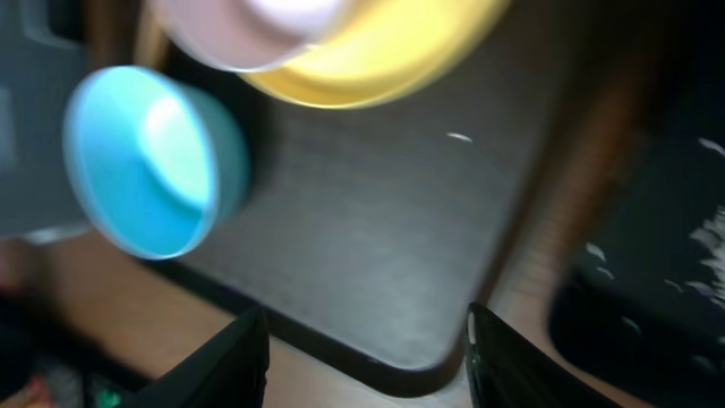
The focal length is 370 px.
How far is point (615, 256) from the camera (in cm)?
18.7
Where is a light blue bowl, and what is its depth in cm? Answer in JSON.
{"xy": [156, 160], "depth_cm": 28.0}
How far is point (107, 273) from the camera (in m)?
0.343
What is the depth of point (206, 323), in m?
0.312
